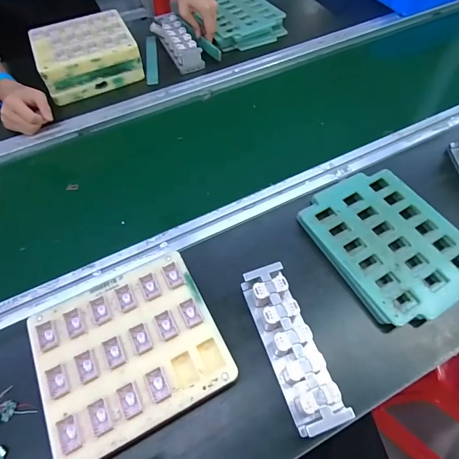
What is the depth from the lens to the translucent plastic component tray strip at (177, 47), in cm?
75.9
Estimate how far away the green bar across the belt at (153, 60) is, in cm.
75.7
